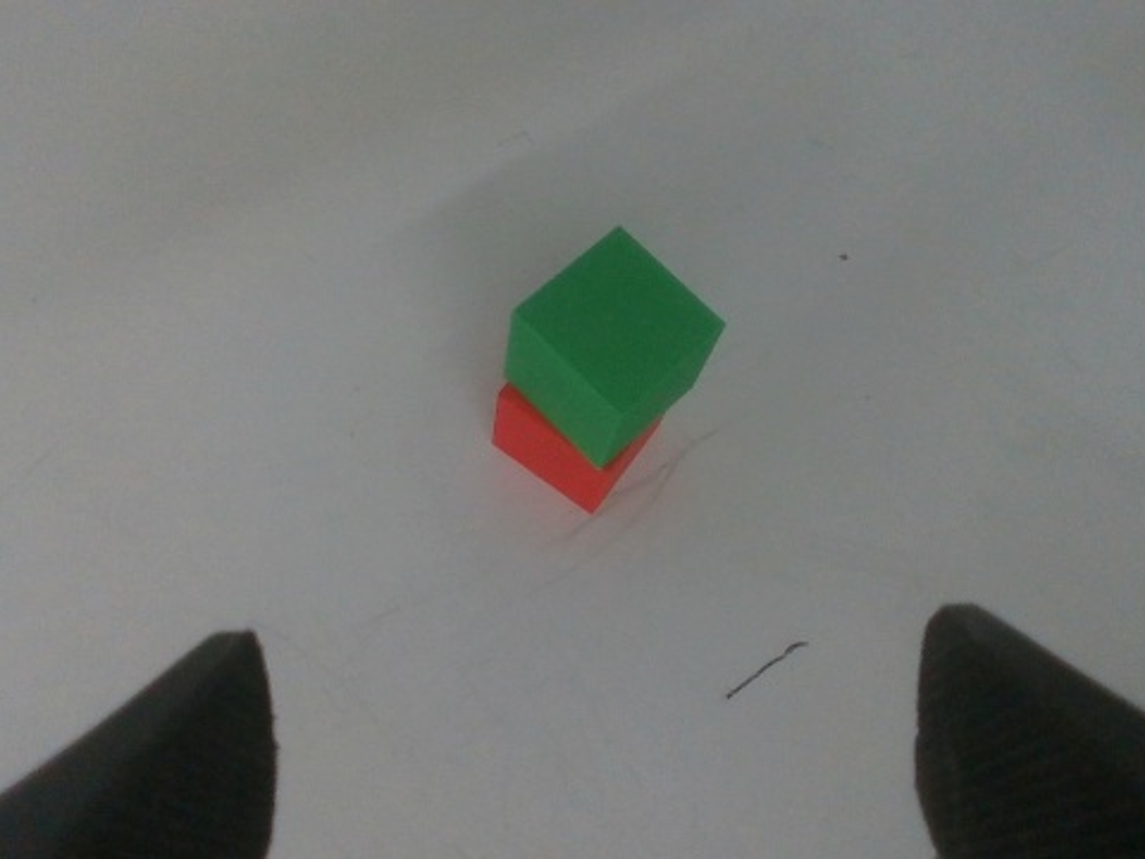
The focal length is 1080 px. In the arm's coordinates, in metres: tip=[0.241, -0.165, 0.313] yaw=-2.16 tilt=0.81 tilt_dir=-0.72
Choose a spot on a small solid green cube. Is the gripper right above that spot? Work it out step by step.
Small solid green cube: pixel (614, 330)
Where the gripper would land: below the image
Gap right in the image: about 0.034 m
Gap up in the image: about 0.151 m
Image right, in the arm's axes = (cos(yaw), sin(yaw)) = (cos(-2.16), sin(-2.16)) = (-0.556, -0.831)
Image up, in the arm's axes = (-sin(yaw), cos(yaw)) = (0.831, -0.556)
Move = gap right * image right + gap up * image up = 0.034 * (-0.556, -0.831) + 0.151 * (0.831, -0.556) = (0.107, -0.112) m
Goal = tip + move = (0.241, -0.165) + (0.107, -0.112) = (0.348, -0.277) m
Length of the move = sqrt(0.107^2 + (-0.112)^2) = 0.155 m
Lined up (within 0.02 m)? 0.155 >= 0.02, so no
